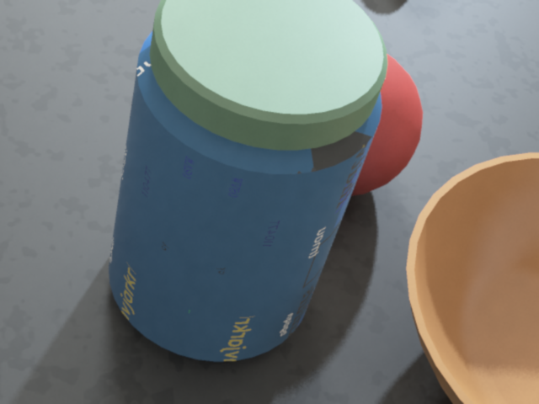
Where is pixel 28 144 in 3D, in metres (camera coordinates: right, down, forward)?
(-0.102, -0.024, 0.451)

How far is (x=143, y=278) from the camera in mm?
372

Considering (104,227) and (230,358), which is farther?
(104,227)

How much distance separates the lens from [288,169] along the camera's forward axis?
0.317m

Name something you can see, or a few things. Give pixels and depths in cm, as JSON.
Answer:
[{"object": "jar", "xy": [240, 167], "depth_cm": 31.5}]

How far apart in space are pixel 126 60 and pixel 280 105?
0.677ft

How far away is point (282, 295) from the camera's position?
37.1cm

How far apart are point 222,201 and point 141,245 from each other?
0.049m

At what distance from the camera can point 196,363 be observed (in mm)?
397

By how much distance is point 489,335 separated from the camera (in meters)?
0.428

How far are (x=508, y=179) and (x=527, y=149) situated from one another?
0.080 m

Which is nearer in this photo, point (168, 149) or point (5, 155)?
point (168, 149)

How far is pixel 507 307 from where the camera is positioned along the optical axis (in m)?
0.439

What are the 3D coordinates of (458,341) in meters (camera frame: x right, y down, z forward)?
(0.074, 0.054, 0.418)

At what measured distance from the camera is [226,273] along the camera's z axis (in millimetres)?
352

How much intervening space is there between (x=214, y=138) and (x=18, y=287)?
0.421 ft

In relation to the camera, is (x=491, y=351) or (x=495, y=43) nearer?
(x=491, y=351)

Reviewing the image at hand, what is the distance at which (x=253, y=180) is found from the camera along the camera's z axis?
31.8cm
